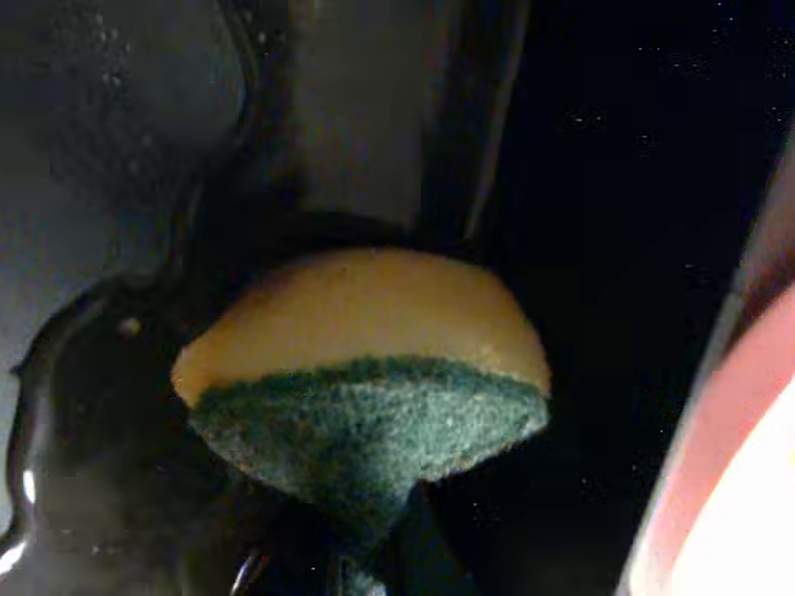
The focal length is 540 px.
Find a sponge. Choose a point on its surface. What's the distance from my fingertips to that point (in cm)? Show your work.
Where the fingertips would meet: at (364, 489), depth ~ 9.5 cm
Sponge: at (360, 356), depth ~ 7.0 cm
Forward = object depth - fingertip depth = 7.0 - 9.5 = -2.5 cm
Right of the fingertips ~ 0.0 cm
Down from the fingertips ~ -2.6 cm
Total distance = sqrt(forward**2 + right**2 + down**2) = sqrt((-2.5)**2 + 0.0**2 + (-2.6)**2) = 3.6 cm
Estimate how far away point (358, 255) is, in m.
0.08
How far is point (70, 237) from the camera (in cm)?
7.2
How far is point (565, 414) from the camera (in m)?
0.08
